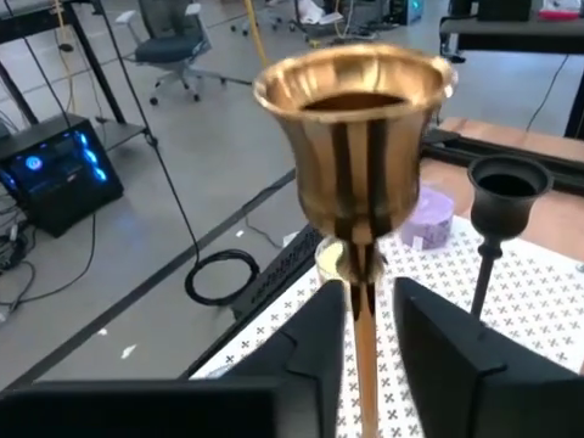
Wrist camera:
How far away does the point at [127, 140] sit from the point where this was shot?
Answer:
Around 2.74 metres.
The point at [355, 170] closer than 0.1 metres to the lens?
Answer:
yes
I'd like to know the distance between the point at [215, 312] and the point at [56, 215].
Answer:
Roughly 1.16 metres in a straight line.
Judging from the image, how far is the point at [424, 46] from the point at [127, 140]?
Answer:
That's roughly 2.82 metres.
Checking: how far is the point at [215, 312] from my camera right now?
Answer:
The camera is 1.57 metres from the point at [215, 312].
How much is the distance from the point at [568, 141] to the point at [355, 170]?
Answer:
That's roughly 0.82 metres.
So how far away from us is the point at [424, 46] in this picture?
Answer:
The point at [424, 46] sits about 3.73 metres away.
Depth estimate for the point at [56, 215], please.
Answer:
Estimated at 2.16 metres.
